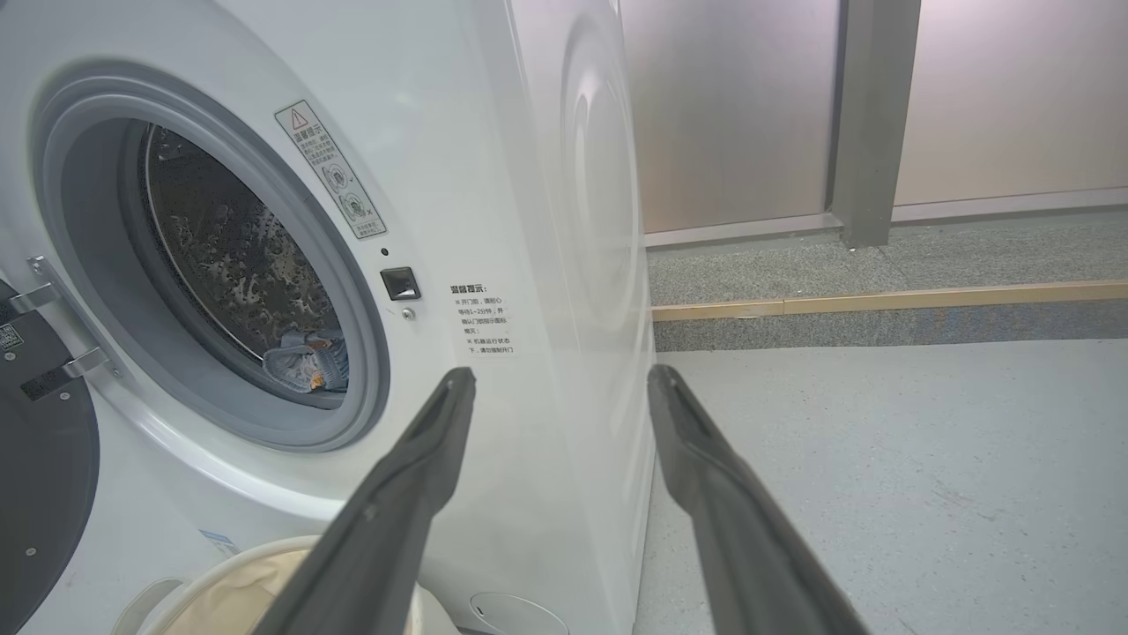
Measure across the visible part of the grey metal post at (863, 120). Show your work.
True span ≈ 15.2 cm
Edges: (835, 118), (904, 125)
Span in pixels = √((904 − 835)² + (125 − 118)²) = 69 px
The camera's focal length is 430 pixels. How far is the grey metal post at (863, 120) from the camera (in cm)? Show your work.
Distance from the camera = focal length × true span / span in pixels = 430 × 15.2 / 69 = 94.7 cm
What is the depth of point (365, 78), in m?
0.211
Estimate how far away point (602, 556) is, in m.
0.367
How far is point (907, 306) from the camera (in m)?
0.826
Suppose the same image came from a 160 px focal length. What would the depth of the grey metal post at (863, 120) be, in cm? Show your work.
Distance from the camera = focal length × true span / span in pixels = 160 × 15.2 / 69 = 35.2 cm
